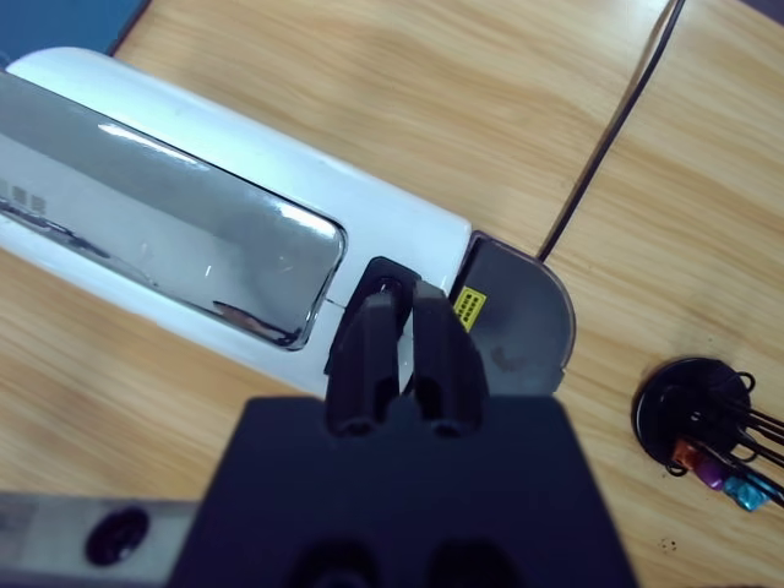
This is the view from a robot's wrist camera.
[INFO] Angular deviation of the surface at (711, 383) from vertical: 80°
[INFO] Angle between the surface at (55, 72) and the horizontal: 42°
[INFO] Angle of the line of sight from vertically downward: 5°
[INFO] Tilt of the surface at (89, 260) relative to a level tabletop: 25°
